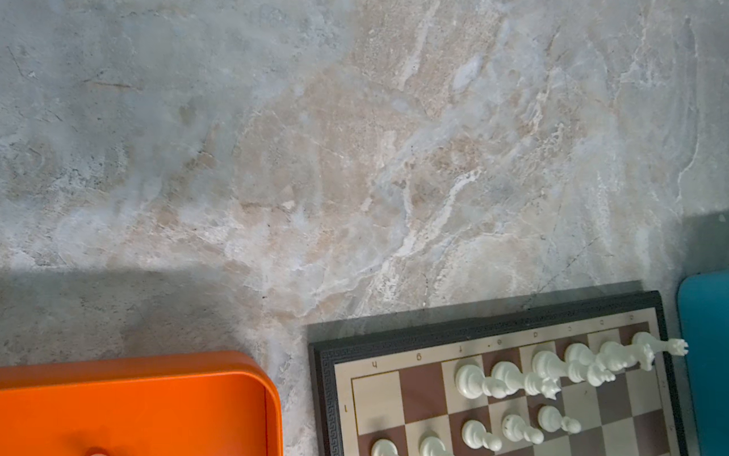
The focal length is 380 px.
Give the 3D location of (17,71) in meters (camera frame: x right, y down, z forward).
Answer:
(-0.193, -0.082, 0.196)

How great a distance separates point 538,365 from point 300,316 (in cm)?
16.7

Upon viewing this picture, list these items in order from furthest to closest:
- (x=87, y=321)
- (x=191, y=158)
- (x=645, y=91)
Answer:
(x=645, y=91) → (x=191, y=158) → (x=87, y=321)

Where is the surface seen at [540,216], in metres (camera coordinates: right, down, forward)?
(0.133, -0.006, 0.324)

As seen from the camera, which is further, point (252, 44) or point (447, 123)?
point (447, 123)

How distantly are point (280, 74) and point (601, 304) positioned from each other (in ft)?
0.932

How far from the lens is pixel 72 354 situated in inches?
7.16

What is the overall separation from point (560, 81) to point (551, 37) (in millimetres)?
35

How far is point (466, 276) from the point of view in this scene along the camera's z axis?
289 millimetres

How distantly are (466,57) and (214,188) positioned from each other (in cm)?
21.4

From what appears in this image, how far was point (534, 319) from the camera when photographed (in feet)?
0.944

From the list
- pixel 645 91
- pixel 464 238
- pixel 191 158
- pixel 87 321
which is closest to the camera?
pixel 87 321

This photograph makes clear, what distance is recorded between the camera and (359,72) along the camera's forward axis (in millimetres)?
281

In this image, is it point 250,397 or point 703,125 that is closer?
point 250,397

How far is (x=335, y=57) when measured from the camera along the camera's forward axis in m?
0.276

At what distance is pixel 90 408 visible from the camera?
0.583 ft

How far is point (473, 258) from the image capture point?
0.294m

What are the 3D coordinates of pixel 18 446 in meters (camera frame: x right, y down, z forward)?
(-0.176, 0.103, 0.162)

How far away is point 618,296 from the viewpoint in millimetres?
331

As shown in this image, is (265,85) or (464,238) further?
(464,238)

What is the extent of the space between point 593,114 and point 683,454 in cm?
26.1

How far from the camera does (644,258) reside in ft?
1.184

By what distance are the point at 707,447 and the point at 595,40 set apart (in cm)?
33.2
